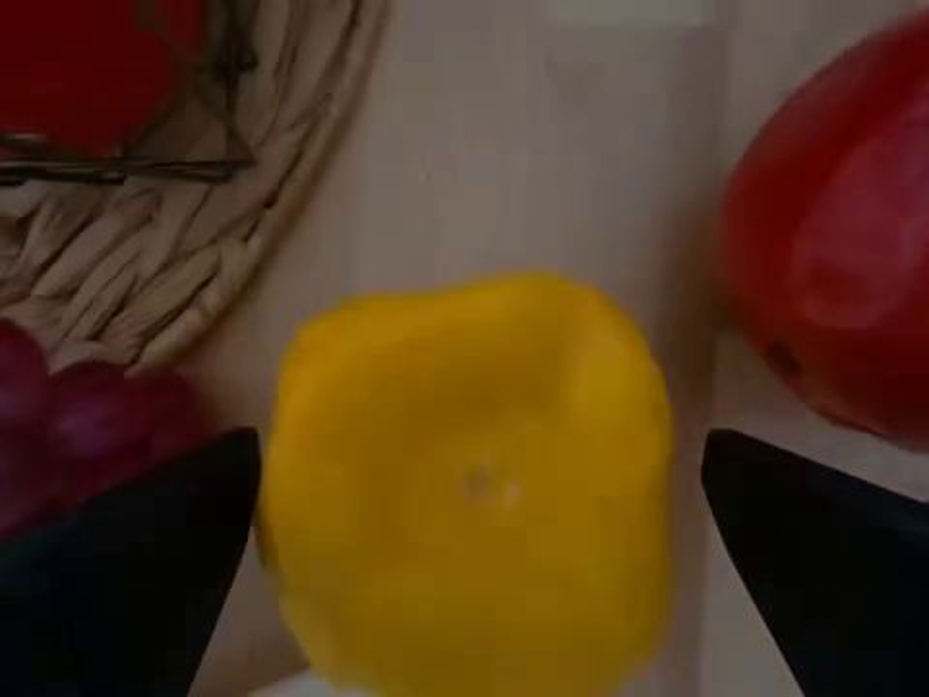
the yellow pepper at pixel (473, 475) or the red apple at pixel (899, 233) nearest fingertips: The yellow pepper
